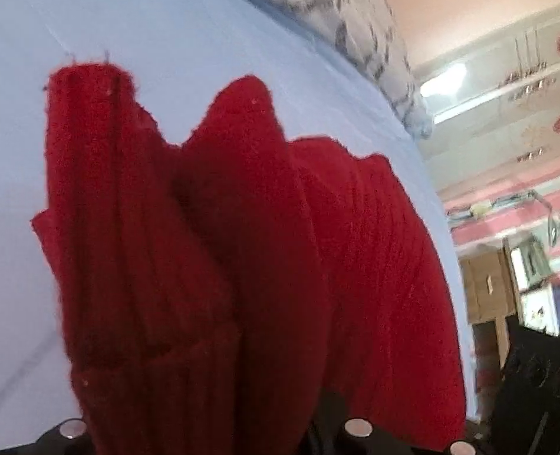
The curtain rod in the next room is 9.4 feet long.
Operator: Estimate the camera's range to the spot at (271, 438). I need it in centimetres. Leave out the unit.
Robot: 7.3
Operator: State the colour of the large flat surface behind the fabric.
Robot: The flat surface is a pale bluish white.
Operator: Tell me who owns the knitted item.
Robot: Can't tell from the photo.
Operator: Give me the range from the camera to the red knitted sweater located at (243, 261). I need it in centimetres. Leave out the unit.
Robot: 8.3
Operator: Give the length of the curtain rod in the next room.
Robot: The curtain rod in the next room is 9.4 feet long.
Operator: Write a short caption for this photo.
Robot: A close-up of bunched-up red knitted fabric above a pale surface, with a room in the background.
